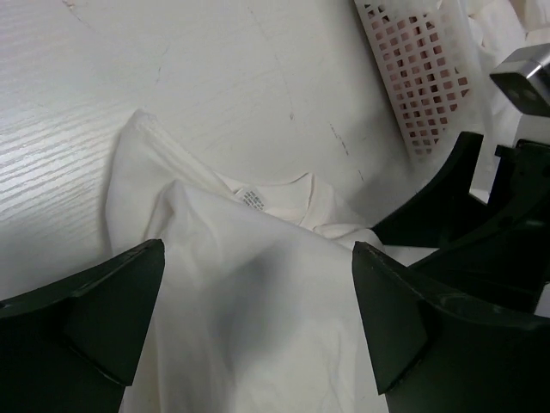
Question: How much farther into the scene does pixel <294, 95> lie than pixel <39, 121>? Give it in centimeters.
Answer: 10.9 centimeters

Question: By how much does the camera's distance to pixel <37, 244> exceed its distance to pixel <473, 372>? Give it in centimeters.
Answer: 11.2 centimeters

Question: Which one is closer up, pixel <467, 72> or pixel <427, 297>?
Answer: pixel <427, 297>

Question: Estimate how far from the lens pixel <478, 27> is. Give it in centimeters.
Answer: 27.0 centimeters

